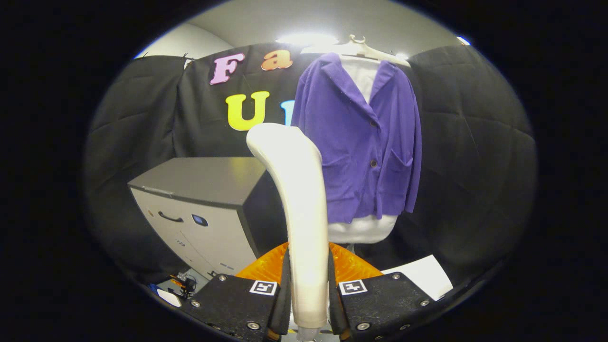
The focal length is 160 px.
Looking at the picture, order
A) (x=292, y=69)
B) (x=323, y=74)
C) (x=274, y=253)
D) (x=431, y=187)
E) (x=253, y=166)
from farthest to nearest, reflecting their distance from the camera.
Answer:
(x=292, y=69) → (x=431, y=187) → (x=253, y=166) → (x=323, y=74) → (x=274, y=253)

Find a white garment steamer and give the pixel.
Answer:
(297, 199)

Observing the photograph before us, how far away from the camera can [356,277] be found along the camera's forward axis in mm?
77

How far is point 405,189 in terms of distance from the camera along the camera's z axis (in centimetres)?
36.0

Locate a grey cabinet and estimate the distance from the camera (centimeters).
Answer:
(204, 204), 25.1 centimeters

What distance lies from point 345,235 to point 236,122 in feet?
3.17

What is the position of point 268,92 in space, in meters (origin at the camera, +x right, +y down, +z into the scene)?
(-0.255, -0.631, 0.846)

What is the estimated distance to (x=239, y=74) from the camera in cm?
76.6

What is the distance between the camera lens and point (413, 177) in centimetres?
35.7

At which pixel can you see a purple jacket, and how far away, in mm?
(365, 142), 365 mm

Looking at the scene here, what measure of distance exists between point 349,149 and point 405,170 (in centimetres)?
15.9

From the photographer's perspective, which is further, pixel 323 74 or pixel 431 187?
pixel 431 187

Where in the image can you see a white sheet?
[425, 278]

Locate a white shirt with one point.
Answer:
[364, 228]

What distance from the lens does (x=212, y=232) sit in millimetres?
290

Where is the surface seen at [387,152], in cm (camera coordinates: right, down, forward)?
(19.6, -7.1, 34.3)

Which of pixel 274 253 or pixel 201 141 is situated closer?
pixel 274 253

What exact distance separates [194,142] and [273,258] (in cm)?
114.9

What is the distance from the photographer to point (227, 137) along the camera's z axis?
910mm

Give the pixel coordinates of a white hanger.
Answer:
[353, 48]

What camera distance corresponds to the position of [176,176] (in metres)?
0.35

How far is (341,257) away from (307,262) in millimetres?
29

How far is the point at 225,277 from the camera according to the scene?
63mm
